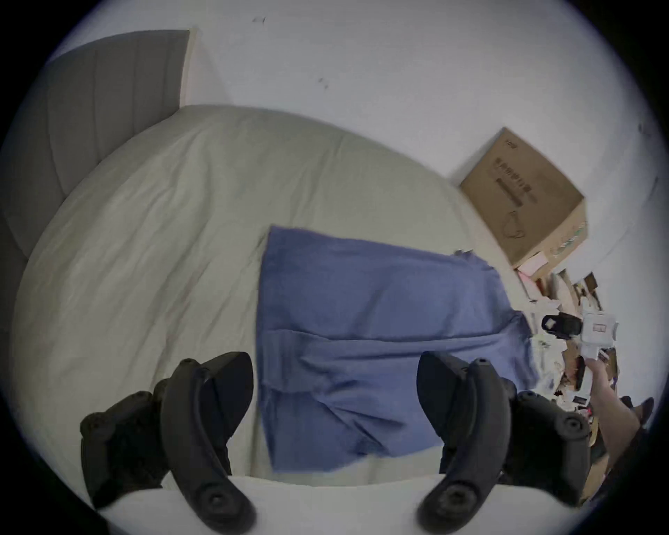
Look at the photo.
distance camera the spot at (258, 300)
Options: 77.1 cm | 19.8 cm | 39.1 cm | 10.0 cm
19.8 cm

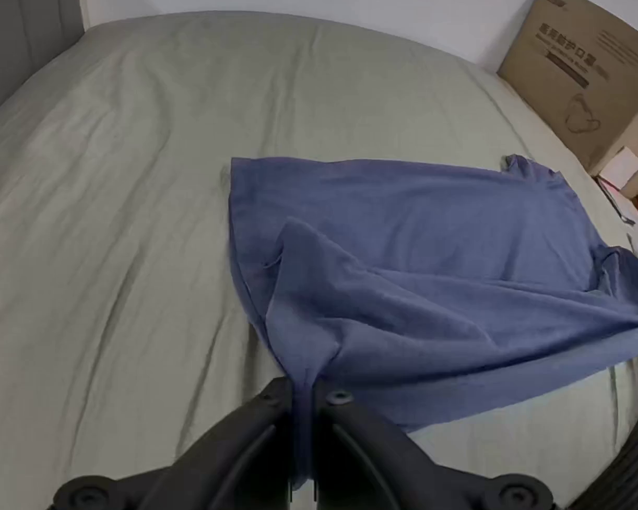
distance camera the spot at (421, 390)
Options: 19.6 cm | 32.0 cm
19.6 cm

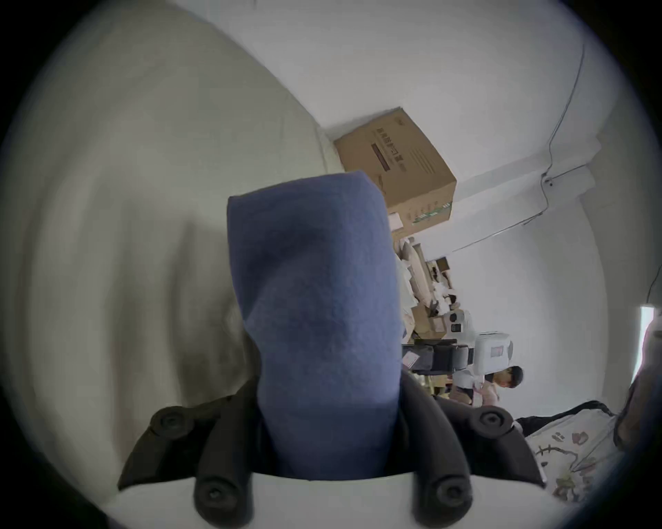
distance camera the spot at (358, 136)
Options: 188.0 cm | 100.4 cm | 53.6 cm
100.4 cm

